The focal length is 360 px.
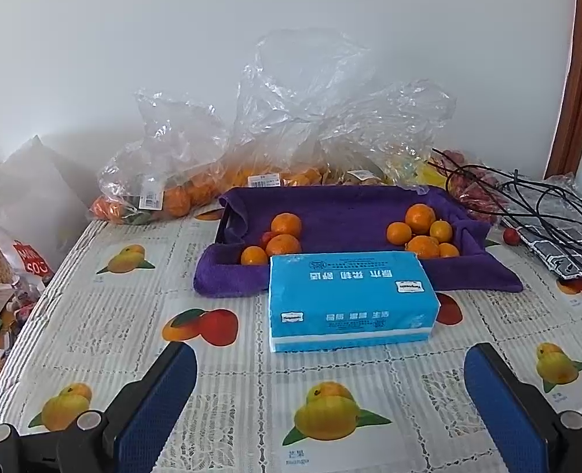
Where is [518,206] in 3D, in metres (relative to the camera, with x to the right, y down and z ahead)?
(0.370, -0.053, 0.500)

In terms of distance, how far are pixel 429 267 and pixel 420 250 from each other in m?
0.03

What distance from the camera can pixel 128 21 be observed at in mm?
511

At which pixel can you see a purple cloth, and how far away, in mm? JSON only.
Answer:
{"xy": [336, 205], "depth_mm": 558}

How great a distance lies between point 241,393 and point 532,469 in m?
0.27

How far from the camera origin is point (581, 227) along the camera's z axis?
0.47 meters

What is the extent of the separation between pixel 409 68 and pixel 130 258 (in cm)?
56.4

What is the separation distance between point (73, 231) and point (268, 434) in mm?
538

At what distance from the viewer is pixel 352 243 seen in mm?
476

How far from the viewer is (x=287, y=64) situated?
0.45 m

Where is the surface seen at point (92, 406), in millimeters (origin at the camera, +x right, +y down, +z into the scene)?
(-190, 154, 267)

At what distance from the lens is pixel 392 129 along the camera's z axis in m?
0.47

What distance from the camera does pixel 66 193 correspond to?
58.0 centimetres

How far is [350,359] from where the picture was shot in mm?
317

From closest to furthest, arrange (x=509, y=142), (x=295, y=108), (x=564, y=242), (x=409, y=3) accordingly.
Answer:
1. (x=295, y=108)
2. (x=564, y=242)
3. (x=409, y=3)
4. (x=509, y=142)

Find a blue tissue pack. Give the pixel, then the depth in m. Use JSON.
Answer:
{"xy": [351, 300], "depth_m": 0.304}

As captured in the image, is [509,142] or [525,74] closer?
[525,74]

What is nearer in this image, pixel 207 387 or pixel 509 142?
pixel 207 387

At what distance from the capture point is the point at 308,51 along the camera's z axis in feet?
1.51
